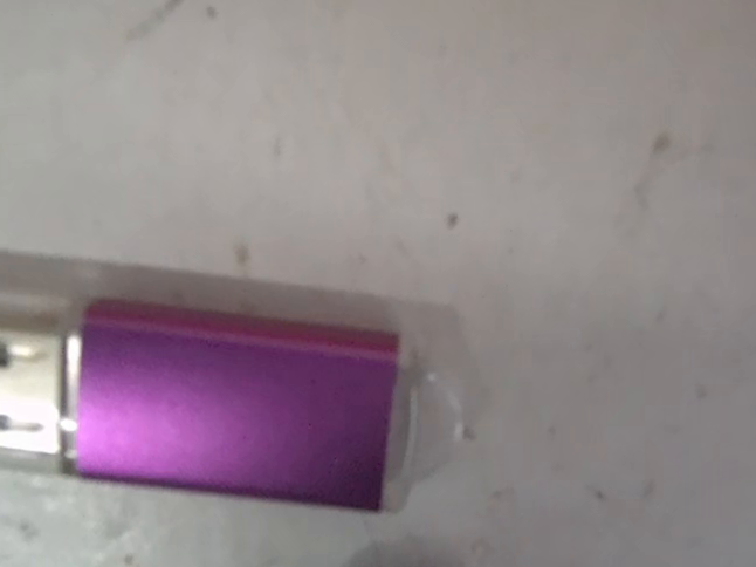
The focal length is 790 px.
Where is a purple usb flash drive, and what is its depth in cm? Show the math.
Position in the image: (104, 388)
Opposite edges: (153, 484), (174, 306)
Apparent span = √((174 - 153)² + (484 - 306)²) = 179 px
Physical span ≈ 1.6 cm
Depth = focal length · physical span / apparent span = 790 · 1.6 / 179 = 7.1 cm
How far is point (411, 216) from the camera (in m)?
0.080
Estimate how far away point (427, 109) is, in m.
0.077
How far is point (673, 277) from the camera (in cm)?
8.2
